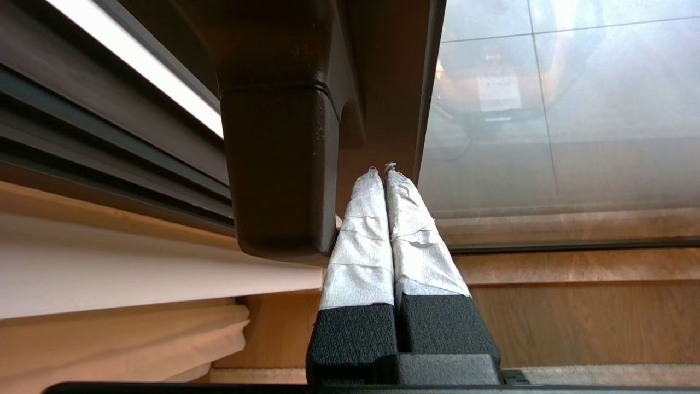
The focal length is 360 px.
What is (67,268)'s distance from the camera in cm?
24.0

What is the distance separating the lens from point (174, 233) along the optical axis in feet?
1.135
